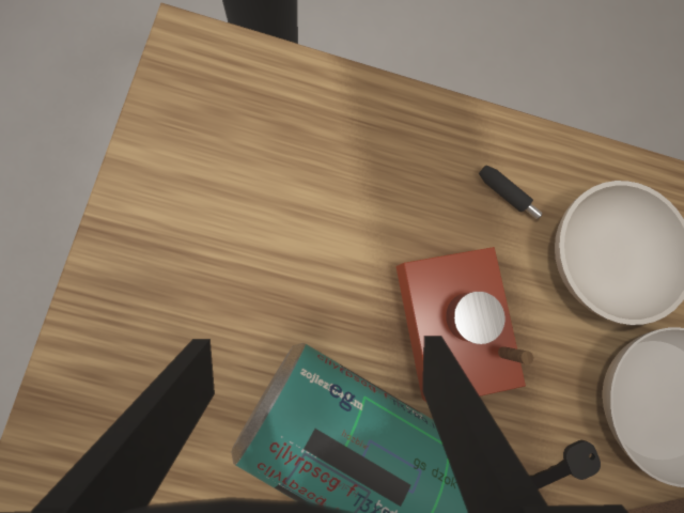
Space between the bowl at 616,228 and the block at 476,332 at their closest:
4 cm
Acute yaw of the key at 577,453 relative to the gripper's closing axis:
19°
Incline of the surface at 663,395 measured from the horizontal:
0°
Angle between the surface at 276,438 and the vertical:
81°
